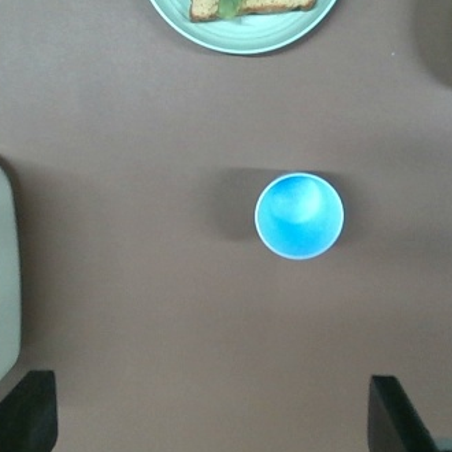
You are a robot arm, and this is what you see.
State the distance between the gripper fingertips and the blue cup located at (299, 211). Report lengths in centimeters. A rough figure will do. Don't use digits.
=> thirty-nine centimetres
